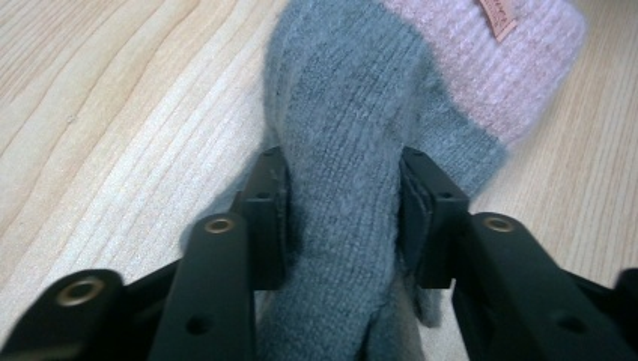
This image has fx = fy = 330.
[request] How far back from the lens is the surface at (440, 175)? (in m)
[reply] Approximately 0.084 m.
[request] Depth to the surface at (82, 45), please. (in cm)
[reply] Approximately 13.5 cm.
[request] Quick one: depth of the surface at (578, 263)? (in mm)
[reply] Approximately 112 mm.
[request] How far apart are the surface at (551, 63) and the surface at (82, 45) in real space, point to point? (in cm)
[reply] Approximately 18.0 cm.
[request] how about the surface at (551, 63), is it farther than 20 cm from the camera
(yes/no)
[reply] No.
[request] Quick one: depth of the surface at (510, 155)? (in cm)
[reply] Approximately 12.0 cm.
